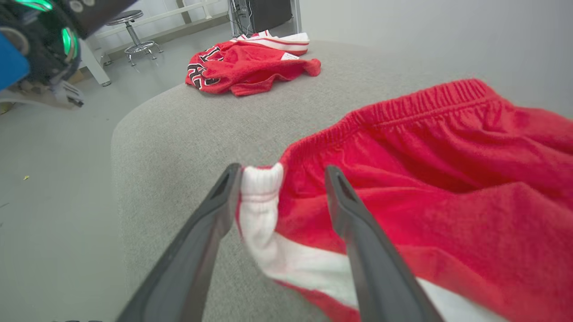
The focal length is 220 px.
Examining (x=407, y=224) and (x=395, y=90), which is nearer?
(x=407, y=224)

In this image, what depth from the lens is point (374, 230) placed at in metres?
0.071

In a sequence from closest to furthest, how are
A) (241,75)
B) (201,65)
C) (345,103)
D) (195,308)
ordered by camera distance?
(195,308)
(345,103)
(241,75)
(201,65)

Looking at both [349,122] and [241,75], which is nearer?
[349,122]

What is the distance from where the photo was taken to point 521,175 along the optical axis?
0.109 meters

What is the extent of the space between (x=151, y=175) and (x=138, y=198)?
1.21 inches

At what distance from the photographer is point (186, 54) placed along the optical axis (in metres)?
2.119

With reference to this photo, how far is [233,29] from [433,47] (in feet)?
6.435

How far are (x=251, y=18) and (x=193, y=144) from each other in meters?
1.977

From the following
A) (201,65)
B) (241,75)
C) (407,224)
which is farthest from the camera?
(201,65)

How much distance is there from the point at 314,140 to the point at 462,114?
0.091m

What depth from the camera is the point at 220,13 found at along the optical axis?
8.723 ft

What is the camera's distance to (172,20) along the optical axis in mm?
2478

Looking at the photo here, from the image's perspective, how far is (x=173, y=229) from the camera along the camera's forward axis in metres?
0.190

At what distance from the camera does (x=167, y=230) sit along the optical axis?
0.191 m

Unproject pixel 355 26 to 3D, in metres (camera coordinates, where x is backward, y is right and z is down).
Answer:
(-0.742, 0.240, -0.458)

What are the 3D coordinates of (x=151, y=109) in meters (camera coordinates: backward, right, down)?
(-0.370, -0.229, -0.084)

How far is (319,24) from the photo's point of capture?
87.8cm

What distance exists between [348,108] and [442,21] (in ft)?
1.653

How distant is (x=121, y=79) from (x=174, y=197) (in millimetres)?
2333

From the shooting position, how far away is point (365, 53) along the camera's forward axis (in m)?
0.399

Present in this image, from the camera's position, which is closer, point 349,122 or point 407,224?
point 407,224

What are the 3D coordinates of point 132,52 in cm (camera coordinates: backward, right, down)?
(-224.6, -161.8, -112.3)
